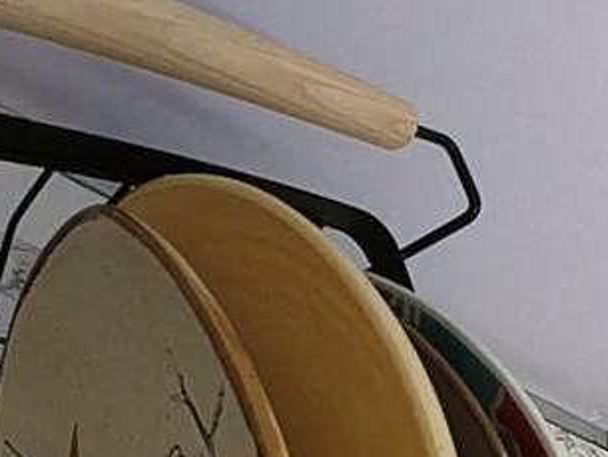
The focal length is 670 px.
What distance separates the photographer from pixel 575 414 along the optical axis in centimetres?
68.9

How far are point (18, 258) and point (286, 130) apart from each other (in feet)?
0.528

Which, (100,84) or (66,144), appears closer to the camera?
(66,144)

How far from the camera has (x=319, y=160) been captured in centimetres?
39.4

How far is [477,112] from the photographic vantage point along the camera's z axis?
1.194 feet

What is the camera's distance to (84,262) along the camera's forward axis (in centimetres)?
18.1

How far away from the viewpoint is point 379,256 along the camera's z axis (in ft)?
0.848

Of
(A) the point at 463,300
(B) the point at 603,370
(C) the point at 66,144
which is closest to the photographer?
(C) the point at 66,144

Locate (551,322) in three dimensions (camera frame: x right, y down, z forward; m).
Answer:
(0.208, 0.078, 0.538)

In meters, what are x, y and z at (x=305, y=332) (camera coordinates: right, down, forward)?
(0.000, 0.021, 0.138)

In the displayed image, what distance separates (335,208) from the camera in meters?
0.255

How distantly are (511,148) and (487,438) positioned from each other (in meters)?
0.265

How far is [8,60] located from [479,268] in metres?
0.341

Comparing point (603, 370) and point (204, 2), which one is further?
point (603, 370)

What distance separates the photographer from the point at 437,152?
387 mm

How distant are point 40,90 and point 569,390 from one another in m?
0.569

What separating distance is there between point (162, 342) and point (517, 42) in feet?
0.832

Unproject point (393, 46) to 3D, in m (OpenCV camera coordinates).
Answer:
(0.045, -0.092, 0.330)

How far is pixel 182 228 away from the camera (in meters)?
0.174

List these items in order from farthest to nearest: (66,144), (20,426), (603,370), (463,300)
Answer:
(603,370)
(463,300)
(20,426)
(66,144)

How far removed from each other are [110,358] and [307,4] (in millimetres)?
207

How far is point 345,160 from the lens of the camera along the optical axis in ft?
1.295

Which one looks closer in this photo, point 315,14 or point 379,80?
point 315,14
